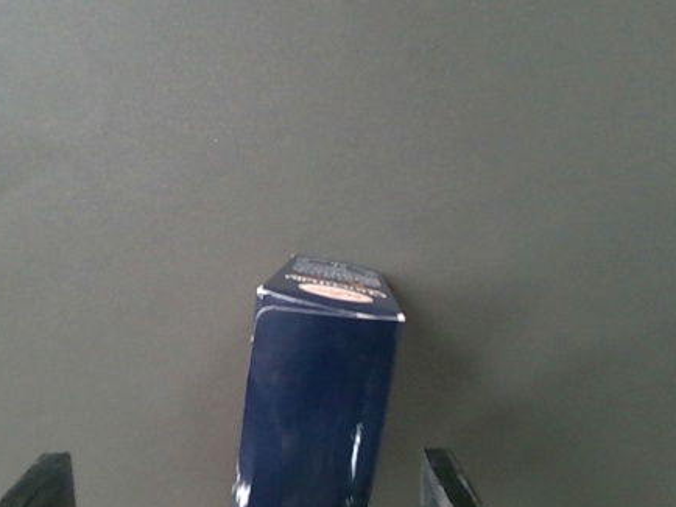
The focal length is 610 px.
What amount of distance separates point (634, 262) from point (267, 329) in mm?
204

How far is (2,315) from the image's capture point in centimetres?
28.9

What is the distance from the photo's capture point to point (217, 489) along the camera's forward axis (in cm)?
29.7

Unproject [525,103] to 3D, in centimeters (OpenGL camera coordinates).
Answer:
(8.6, 6.9, -28.5)

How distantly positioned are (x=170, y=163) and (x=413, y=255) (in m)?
0.124

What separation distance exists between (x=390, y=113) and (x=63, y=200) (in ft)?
0.536

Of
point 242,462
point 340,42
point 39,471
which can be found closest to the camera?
point 39,471

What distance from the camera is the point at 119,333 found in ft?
0.953

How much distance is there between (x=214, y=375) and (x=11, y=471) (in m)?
0.119

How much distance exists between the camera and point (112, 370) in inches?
11.49

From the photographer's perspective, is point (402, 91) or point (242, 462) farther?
point (402, 91)

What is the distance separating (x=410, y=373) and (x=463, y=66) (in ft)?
0.478

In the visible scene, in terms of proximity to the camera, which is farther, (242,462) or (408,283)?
(408,283)

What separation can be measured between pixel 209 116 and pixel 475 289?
5.92 inches

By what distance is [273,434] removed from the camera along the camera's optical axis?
16.2cm

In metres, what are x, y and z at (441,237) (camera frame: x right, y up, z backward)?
(0.048, 0.007, -0.289)

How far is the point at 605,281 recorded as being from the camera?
0.292m

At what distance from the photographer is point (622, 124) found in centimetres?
28.7

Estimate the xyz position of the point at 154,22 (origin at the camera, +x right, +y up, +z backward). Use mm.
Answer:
(-87, 109, -280)

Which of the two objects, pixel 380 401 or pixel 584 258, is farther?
pixel 584 258

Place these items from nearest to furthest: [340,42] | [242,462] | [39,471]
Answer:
[39,471], [242,462], [340,42]

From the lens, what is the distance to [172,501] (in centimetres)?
29.7

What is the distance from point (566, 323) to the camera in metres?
0.293
